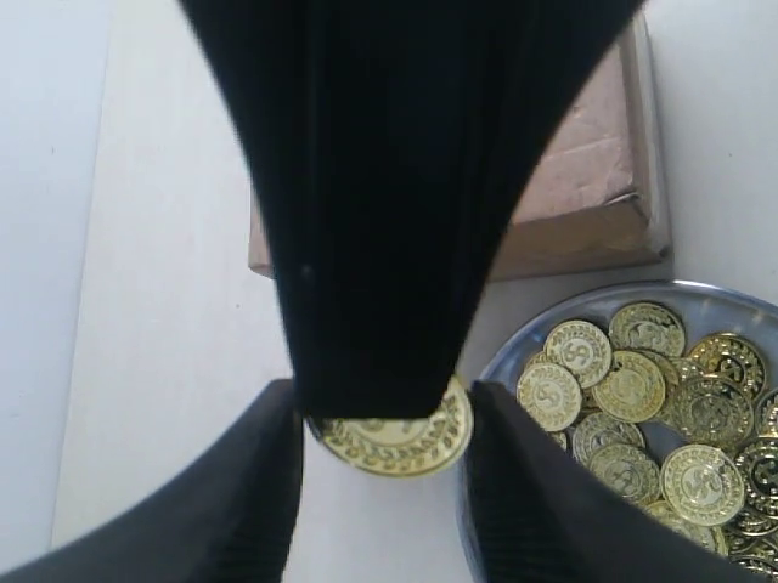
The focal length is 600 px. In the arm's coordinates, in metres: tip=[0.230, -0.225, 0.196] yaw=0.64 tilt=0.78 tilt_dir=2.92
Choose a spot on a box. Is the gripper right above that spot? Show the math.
Box: at (592, 207)
Where the gripper would land: (395, 423)
Gap right in the picture ≈ 0.014 m
Gap up in the picture ≈ 0.073 m
Picture right, in the arm's axes = (cos(yaw), sin(yaw)) = (cos(0.64), sin(0.64)) = (0.802, 0.597)
Picture up, in the arm's axes = (-sin(yaw), cos(yaw)) = (-0.597, 0.802)
Move = gap right × picture right + gap up × picture up = 0.014 × (0.802, 0.597) + 0.073 × (-0.597, 0.802) = (-0.032, 0.067) m
New position = tip + move = (0.230, -0.225) + (-0.032, 0.067) = (0.198, -0.158) m
Length of the move = √((-0.032)² + 0.067²) = 0.074 m
Lined up (within 0.02 m)? 0.074 ≥ 0.02, so no
